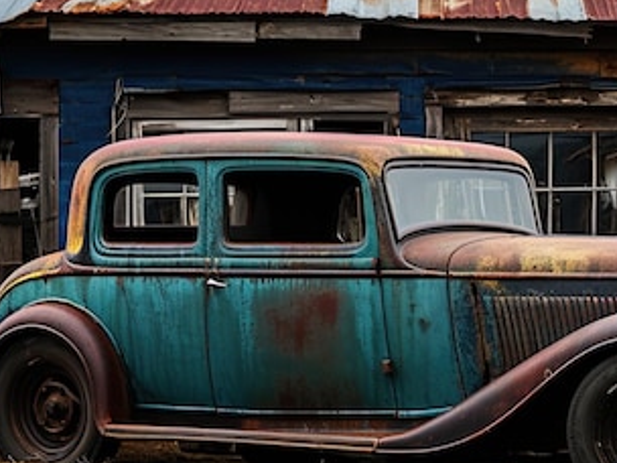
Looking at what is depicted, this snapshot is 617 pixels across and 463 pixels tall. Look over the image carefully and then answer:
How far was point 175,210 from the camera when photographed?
12216 mm

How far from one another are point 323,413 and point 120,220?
391cm

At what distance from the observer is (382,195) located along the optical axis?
8140mm

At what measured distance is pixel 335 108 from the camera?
12215 mm

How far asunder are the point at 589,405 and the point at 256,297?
5.76ft

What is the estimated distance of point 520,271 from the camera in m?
7.77

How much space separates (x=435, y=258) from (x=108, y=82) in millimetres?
4905

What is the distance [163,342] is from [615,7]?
15.8 feet

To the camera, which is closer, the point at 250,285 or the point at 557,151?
the point at 250,285

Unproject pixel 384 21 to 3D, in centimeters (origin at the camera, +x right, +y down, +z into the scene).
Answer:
(50, -137, 1179)

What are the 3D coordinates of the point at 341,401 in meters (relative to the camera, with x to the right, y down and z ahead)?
(0.15, 0.76, 8.15)

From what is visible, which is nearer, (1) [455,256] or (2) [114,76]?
(1) [455,256]

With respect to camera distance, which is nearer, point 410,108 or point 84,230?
point 84,230

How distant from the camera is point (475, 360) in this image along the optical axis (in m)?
7.86

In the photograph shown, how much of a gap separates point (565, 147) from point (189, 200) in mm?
2587

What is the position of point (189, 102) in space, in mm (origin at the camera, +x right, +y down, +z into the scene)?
(-807, -877, 12345)

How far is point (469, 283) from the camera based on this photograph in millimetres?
7850

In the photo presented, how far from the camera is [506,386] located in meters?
7.52

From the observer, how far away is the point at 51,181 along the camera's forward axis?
40.9 feet

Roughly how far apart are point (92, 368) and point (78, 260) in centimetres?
60

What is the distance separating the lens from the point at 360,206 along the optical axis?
8208 millimetres
